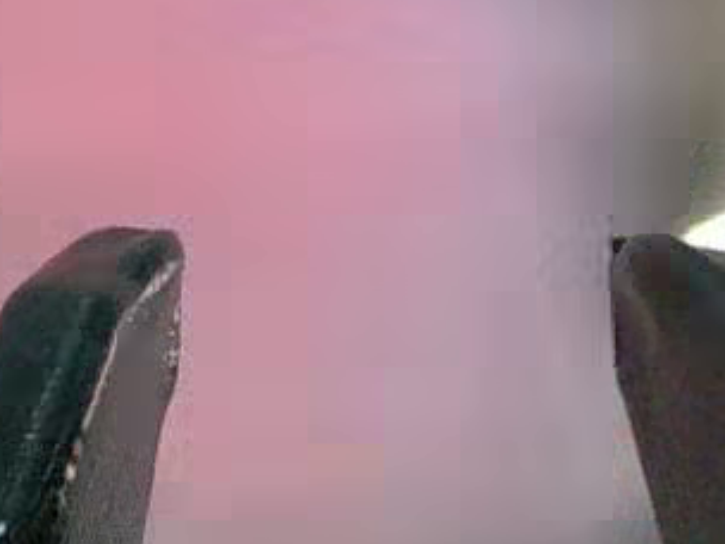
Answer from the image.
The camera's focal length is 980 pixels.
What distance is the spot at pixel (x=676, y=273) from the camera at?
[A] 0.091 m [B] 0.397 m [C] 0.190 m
[A]
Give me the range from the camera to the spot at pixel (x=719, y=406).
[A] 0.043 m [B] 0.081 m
[B]
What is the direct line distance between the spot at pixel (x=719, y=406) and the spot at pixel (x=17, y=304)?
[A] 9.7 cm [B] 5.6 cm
[B]
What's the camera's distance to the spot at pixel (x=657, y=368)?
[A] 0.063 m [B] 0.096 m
[B]
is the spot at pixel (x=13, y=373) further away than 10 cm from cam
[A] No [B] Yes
[A]
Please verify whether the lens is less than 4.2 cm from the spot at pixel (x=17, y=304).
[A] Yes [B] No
[B]
